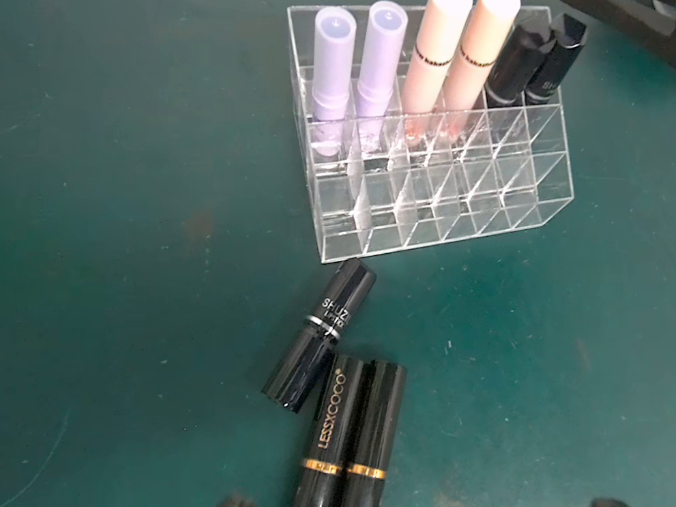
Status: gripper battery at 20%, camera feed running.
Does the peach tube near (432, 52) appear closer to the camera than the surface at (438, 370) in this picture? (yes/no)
Yes.
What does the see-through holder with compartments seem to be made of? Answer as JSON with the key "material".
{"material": "clear plastic"}
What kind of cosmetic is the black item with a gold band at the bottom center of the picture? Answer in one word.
Lipstick
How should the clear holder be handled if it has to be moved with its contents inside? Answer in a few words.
Keep it level and grip gently
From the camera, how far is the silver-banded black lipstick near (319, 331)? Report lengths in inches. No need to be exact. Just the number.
9
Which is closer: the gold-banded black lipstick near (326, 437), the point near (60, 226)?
gold-banded black lipstick
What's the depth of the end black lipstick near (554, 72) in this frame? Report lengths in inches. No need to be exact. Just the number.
8
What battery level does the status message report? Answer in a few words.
20%
